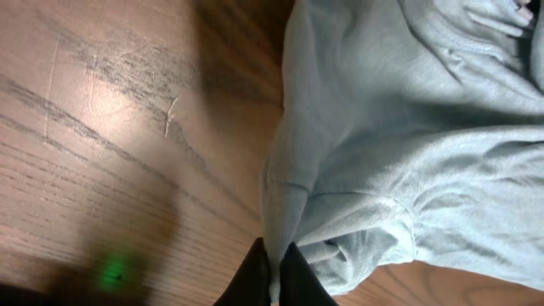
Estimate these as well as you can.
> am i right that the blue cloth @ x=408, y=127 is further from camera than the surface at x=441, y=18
Yes.
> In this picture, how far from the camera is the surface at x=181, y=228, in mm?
Around 180 mm.
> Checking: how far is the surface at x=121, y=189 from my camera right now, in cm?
Around 16 cm.
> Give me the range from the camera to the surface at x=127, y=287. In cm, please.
Around 19 cm.
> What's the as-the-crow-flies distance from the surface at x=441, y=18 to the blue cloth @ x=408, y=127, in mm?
Around 64 mm.
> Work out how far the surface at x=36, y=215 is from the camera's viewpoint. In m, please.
Around 0.15 m.
